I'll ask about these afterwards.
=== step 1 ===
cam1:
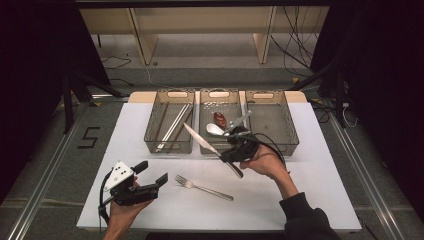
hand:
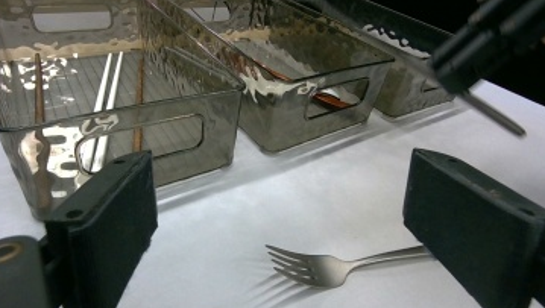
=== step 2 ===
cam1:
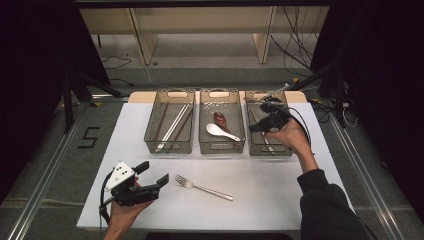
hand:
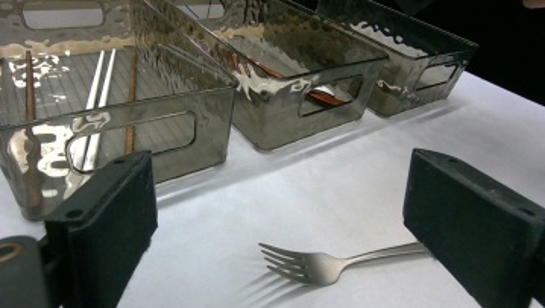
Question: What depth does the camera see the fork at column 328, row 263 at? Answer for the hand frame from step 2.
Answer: About 8.9 inches from the camera.

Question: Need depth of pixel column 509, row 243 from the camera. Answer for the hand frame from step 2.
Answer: That's 2.7 inches.

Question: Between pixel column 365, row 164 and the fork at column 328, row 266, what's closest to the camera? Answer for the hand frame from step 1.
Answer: The fork at column 328, row 266, by the look of it.

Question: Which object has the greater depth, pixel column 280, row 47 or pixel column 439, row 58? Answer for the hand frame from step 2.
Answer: Pixel column 280, row 47, by depth.

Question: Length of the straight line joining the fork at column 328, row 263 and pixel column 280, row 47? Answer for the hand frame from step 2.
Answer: Just about 13.5 inches.

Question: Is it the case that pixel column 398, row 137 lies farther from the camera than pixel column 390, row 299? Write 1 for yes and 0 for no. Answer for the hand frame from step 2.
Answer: 1

